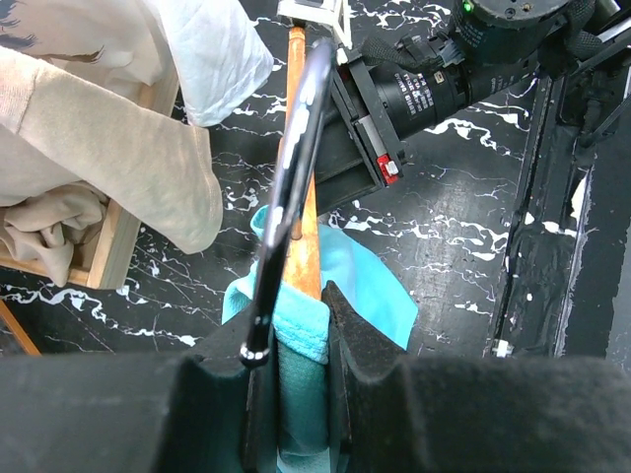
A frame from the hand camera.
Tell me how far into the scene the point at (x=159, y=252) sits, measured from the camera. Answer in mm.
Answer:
Roughly 490 mm
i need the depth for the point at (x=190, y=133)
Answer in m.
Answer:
Roughly 0.323 m
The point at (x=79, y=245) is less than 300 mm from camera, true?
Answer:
No
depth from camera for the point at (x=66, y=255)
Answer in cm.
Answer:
Roughly 41.0 cm
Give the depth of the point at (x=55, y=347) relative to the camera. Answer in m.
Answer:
Roughly 0.485 m
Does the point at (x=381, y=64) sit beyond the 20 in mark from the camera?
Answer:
No
